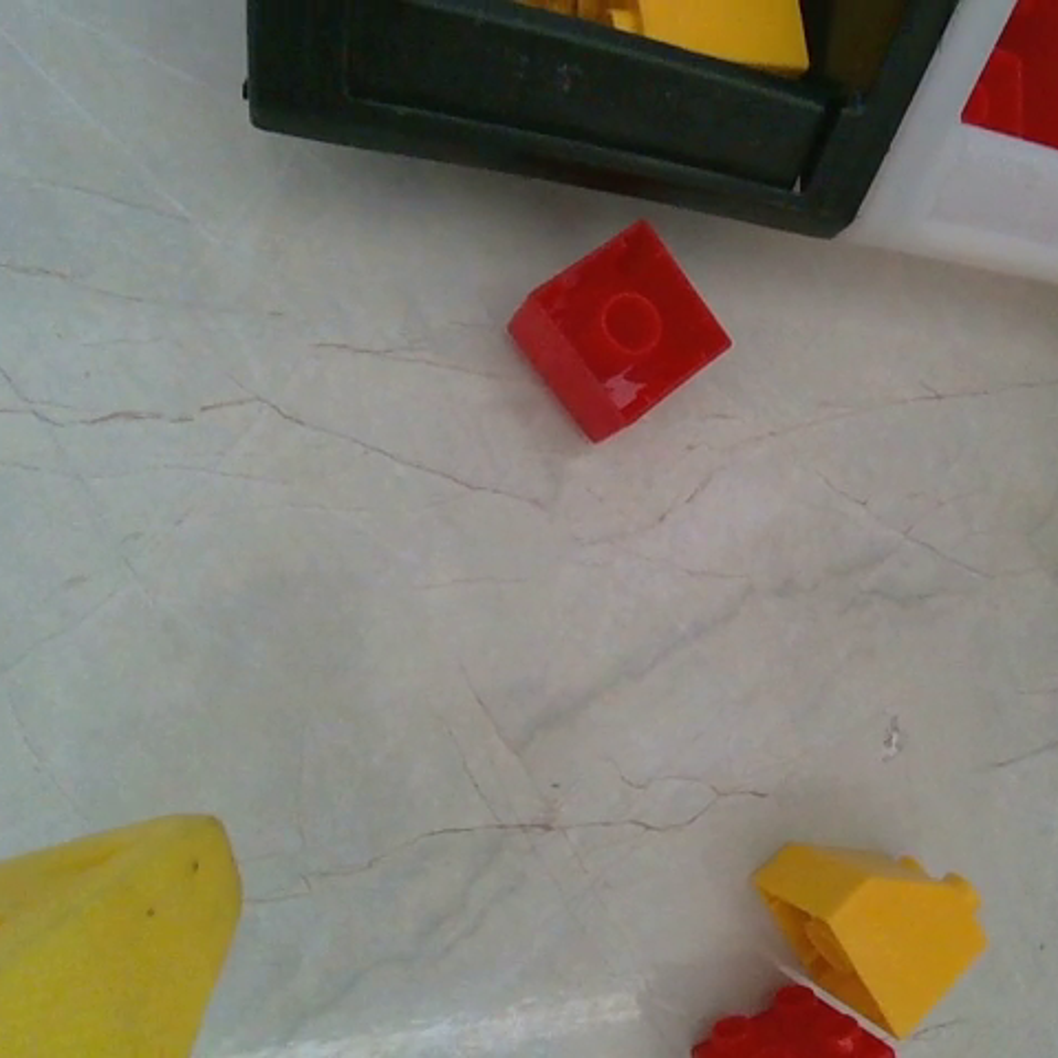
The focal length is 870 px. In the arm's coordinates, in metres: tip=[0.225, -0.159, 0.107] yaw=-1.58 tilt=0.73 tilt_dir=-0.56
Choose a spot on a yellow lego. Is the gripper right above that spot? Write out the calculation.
Yellow lego: pixel (873, 931)
Where the gripper would land: (472, 769)
Gap right in the image ≈ 0.073 m
Gap up in the image ≈ -0.032 m
Image right, in the arm's axes = (cos(yaw), sin(yaw)) = (cos(-1.58), sin(-1.58)) = (-0.009, -1.000)
Image up, in the arm's axes = (-sin(yaw), cos(yaw)) = (1.000, -0.009)
Move = gap right · image right + gap up · image up = 0.073 · (-0.009, -1.000) + (-0.032) · (1.000, -0.009) = (-0.033, -0.073) m
Goal = tip + move = (0.225, -0.159) + (-0.033, -0.073) = (0.192, -0.232) m
Distance to move = √((-0.033)² + (-0.073)²) = 0.080 m
Lined up (within 0.02 m)? 0.080 ≥ 0.02, so no
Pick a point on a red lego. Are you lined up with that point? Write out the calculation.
Red lego: pixel (620, 331)
Where the gripper would land: (472, 769)
Gap right in the image ≈ 0.023 m
Gap up in the image ≈ 0.087 m
Image right, in the arm's axes = (cos(yaw), sin(yaw)) = (cos(-1.58), sin(-1.58)) = (-0.009, -1.000)
Image up, in the arm's axes = (-sin(yaw), cos(yaw)) = (1.000, -0.009)
Move = gap right · image right + gap up · image up = 0.023 · (-0.009, -1.000) + 0.087 · (1.000, -0.009) = (0.087, -0.024) m
Goal = tip + move = (0.225, -0.159) + (0.087, -0.024) = (0.312, -0.183) m
Distance to move = √(0.087² + (-0.024)²) = 0.090 m
Lined up (within 0.02 m)? 0.090 ≥ 0.02, so no
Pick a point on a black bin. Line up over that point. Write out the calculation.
Black bin: pixel (563, 98)
Where the gripper would land: (472, 769)
Gap right in the image ≈ 0.004 m
Gap up in the image ≈ 0.121 m
Image right, in the arm's axes = (cos(yaw), sin(yaw)) = (cos(-1.58), sin(-1.58)) = (-0.009, -1.000)
Image up, in the arm's axes = (-sin(yaw), cos(yaw)) = (1.000, -0.009)
Move = gap right · image right + gap up · image up = 0.004 · (-0.009, -1.000) + 0.121 · (1.000, -0.009) = (0.121, -0.005) m
Goal = tip + move = (0.225, -0.159) + (0.121, -0.005) = (0.346, -0.164) m
Distance to move = √(0.121² + (-0.005)²) = 0.121 m
Lined up before moving (within 0.02 m)? 0.121 ≥ 0.02, so no
